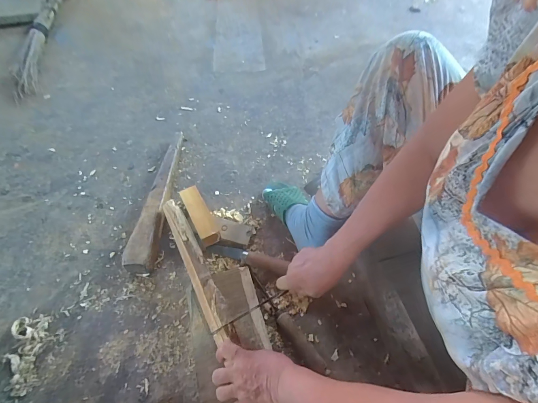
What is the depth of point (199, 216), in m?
0.64
